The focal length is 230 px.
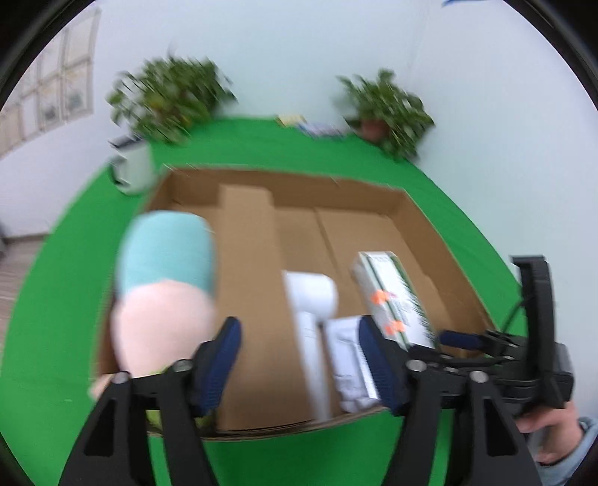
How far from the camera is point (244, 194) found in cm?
26.6

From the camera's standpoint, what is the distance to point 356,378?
0.210m

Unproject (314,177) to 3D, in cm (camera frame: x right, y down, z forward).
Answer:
(2.7, -13.9, 37.7)

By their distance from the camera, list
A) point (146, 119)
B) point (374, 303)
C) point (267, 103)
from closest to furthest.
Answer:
point (374, 303)
point (146, 119)
point (267, 103)

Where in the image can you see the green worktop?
(56, 299)

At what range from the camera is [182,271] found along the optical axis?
0.154 meters

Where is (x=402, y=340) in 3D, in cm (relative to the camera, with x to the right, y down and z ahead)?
(12.0, 9.6, 23.4)

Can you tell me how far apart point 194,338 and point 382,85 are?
3.796 ft

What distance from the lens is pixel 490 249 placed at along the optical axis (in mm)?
541

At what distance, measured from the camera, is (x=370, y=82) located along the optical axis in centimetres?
88.3

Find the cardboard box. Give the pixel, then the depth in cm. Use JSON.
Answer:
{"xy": [438, 242], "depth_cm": 34.5}

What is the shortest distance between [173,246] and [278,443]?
0.203 meters

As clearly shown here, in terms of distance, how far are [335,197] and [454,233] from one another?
38.8 cm

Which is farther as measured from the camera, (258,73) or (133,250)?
(258,73)

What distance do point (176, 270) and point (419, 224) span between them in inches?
15.94

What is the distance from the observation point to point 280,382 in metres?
0.133

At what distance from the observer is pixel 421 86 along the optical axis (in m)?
0.787

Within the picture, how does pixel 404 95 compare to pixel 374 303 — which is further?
pixel 404 95

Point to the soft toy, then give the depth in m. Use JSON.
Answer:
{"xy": [165, 291], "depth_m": 0.143}

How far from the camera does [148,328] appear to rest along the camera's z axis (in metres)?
0.125
